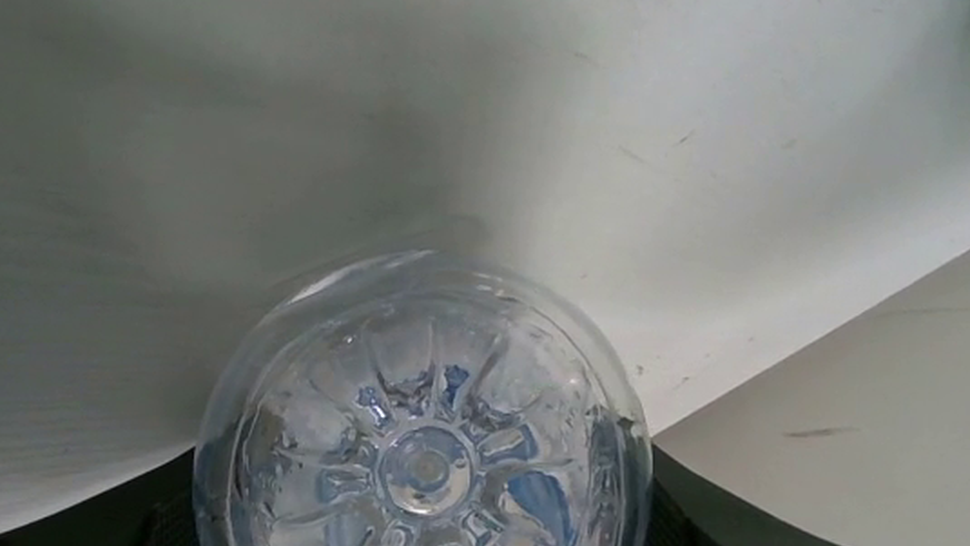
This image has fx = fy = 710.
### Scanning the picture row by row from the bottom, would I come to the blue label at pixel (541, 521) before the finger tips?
Yes.

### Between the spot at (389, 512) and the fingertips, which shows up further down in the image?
In the image, the spot at (389, 512) appears further down.

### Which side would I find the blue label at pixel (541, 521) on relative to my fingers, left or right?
The blue label at pixel (541, 521) is positioned to the gripper's right.

